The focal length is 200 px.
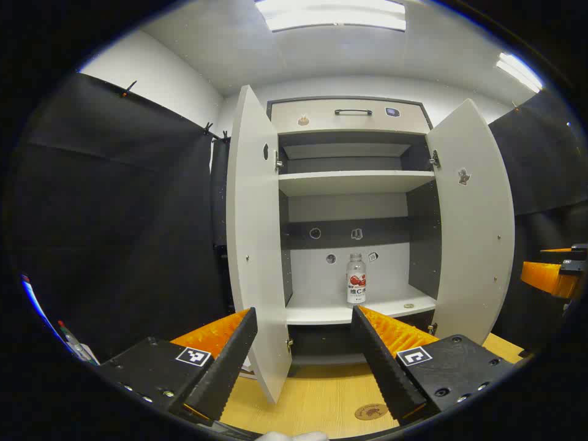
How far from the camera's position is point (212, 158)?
109.0cm

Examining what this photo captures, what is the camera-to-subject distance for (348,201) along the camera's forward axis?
0.701m

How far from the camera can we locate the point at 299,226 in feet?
2.348

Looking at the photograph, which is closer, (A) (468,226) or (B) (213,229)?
(A) (468,226)

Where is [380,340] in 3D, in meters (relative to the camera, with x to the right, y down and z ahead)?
(0.048, 0.078, 0.085)

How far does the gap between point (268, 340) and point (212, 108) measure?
1.894 metres

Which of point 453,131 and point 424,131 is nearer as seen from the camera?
point 453,131

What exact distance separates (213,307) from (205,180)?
0.814 m

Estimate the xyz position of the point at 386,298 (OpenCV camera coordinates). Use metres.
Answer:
(0.306, 0.300, 0.568)

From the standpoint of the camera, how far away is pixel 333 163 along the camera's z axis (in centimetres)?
70.8

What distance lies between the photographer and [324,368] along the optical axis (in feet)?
1.776

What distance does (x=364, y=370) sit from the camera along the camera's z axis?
0.488 metres

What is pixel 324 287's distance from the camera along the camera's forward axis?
70.6 centimetres

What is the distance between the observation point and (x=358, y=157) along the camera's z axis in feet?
2.284

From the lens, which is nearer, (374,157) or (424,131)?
(424,131)

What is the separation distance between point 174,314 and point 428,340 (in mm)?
1006

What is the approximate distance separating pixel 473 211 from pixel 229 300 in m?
1.273

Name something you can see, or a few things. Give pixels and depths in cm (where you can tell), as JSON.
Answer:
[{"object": "lowest shelf", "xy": [331, 312], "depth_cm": 51.5}, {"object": "counter", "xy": [312, 392]}, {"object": "open cabinet", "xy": [349, 184], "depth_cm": 55.5}, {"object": "coaster", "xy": [370, 411]}, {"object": "drawer", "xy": [349, 116], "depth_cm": 46.8}, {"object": "bottle", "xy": [356, 279], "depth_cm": 50.6}]
